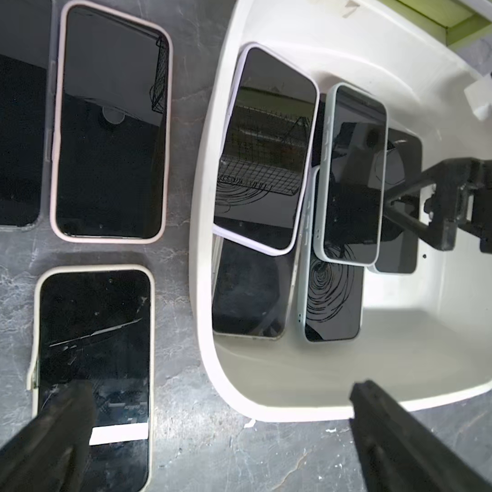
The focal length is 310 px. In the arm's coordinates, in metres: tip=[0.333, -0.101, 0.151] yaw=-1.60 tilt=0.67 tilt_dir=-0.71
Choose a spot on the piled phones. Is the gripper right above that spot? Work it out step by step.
Piled phones: at (263, 149)
Spot straight below the gripper: (135, 304)
Gap right in the image ≈ 0.090 m
Gap up in the image ≈ 0.108 m
Image right, in the arm's axes = (cos(yaw), sin(yaw)) = (cos(-1.60), sin(-1.60)) = (-0.029, -1.000)
Image up, in the arm's axes = (-sin(yaw), cos(yaw)) = (1.000, -0.029)
Move = gap right × image right + gap up × image up = 0.090 × (-0.029, -1.000) + 0.108 × (1.000, -0.029) = (0.105, -0.093) m
Goal = tip + move = (0.333, -0.101) + (0.105, -0.093) = (0.438, -0.194) m
Length of the move = √(0.105² + (-0.093)²) = 0.140 m
Lined up (within 0.02 m)? 0.140 ≥ 0.02, so no
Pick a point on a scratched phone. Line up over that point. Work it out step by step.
Scratched phone: at (93, 315)
Spot straight below the gripper: (135, 304)
Gap right in the image ≈ -0.027 m
Gap up in the image ≈ -0.004 m
Image right, in the arm's axes = (cos(yaw), sin(yaw)) = (cos(-1.60), sin(-1.60)) = (-0.029, -1.000)
Image up, in the arm's axes = (-sin(yaw), cos(yaw)) = (1.000, -0.029)
Move = gap right × image right + gap up × image up = -0.027 × (-0.029, -1.000) + (-0.004) × (1.000, -0.029) = (-0.003, 0.027) m
Goal = tip + move = (0.333, -0.101) + (-0.003, 0.027) = (0.330, -0.074) m
Length of the move = √((-0.003)² + 0.027²) = 0.027 m
Lined up to begin with (within 0.02 m)? 0.027 ≥ 0.02, so no
